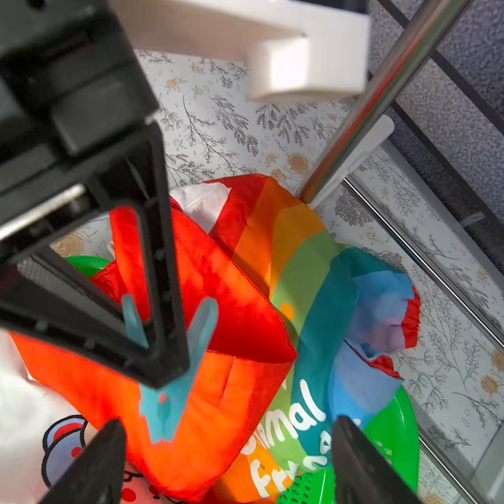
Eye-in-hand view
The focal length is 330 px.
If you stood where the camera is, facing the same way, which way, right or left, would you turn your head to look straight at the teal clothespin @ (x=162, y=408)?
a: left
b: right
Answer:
a
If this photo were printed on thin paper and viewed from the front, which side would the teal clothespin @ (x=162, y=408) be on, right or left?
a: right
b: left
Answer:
b
